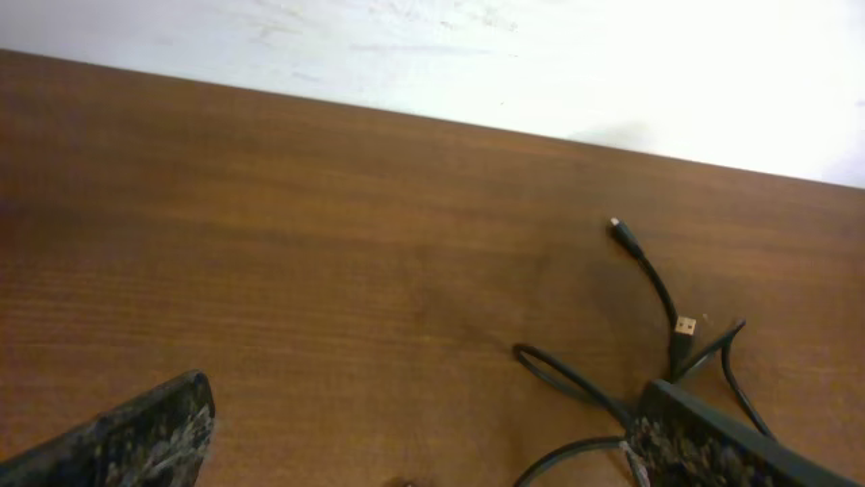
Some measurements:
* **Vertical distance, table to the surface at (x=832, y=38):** 16.9 centimeters
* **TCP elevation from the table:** 23.7 centimeters
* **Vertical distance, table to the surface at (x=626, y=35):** 13.3 centimeters
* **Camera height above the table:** 33.4 centimeters
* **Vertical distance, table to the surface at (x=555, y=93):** 5.9 centimeters
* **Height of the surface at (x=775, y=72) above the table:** 12.9 centimeters
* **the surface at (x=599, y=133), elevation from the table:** 1.8 centimeters
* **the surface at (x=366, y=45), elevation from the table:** 7.3 centimeters
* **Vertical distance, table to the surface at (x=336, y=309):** 0.0 centimeters
